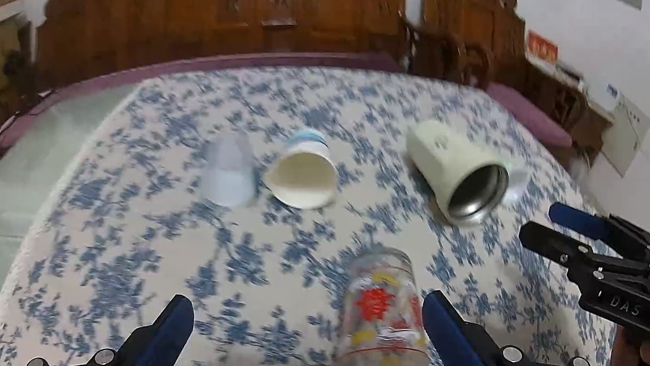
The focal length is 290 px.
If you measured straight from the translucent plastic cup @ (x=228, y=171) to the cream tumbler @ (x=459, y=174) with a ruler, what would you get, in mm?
238 millimeters
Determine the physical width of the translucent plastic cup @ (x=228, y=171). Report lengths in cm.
5.7 centimeters
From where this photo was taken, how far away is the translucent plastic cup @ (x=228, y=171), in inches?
11.2 inches
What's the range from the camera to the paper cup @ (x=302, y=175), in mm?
297 millimeters
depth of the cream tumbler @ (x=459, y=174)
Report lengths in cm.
26.1 centimeters
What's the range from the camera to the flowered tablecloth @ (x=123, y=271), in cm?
24.0 centimeters
